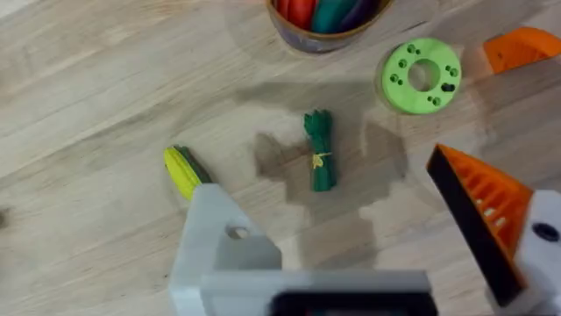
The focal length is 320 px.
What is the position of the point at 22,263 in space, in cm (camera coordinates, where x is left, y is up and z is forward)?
(34.2, -13.7, 42.7)

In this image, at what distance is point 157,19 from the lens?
443 mm

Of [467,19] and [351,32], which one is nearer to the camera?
[351,32]

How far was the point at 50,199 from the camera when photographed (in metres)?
0.432

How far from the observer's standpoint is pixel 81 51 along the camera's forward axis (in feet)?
1.463

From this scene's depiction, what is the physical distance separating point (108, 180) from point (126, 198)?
3.6 cm

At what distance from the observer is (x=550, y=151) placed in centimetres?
40.3

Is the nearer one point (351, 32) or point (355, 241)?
point (351, 32)

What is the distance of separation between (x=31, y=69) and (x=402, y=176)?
0.528 metres

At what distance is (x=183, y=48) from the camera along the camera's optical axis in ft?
1.437

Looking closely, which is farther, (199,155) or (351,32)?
(199,155)

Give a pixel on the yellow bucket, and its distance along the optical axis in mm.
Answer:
(320, 35), 335 mm

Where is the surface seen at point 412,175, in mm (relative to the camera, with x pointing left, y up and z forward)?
(-172, -19, 409)

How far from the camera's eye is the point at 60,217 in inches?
16.90

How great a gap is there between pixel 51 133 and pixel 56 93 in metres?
0.057

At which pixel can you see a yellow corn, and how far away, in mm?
[182,168], 383 mm

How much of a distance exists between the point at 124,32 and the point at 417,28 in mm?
398

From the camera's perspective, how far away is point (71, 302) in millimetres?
419

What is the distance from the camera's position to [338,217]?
0.410m

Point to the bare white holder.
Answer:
(219,237)

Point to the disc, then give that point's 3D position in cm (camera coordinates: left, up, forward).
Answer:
(421, 75), at (-18.7, 11.2, 41.7)
